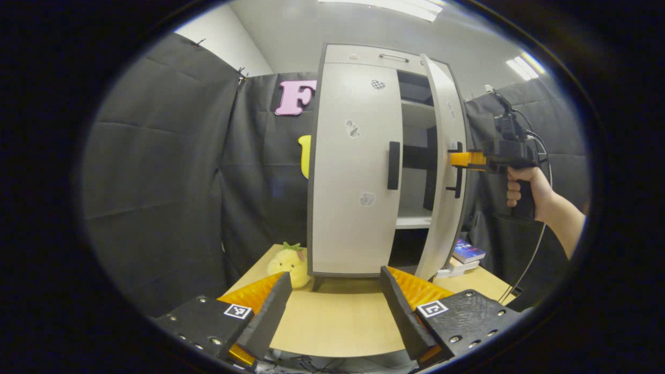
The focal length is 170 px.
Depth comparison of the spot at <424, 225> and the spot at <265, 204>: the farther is the spot at <265, 204>.
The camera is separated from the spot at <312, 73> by 37.9 inches.
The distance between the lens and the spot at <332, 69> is 18.1 inches.
